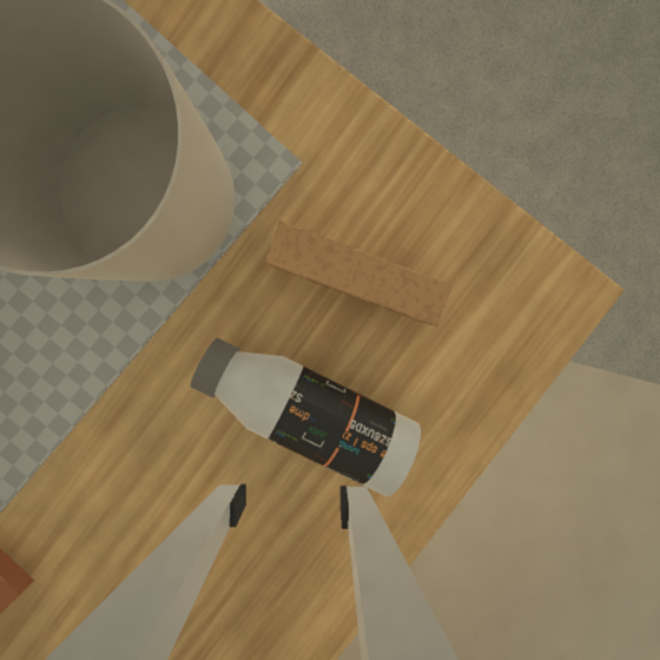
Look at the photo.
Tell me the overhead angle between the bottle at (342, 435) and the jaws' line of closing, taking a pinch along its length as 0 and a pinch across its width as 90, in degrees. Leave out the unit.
26

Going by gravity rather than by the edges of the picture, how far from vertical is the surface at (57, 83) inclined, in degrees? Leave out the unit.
1

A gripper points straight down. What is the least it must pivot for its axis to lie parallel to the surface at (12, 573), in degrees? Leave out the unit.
0

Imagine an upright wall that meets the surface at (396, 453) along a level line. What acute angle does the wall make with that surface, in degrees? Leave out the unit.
73

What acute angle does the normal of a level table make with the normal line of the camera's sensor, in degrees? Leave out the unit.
5

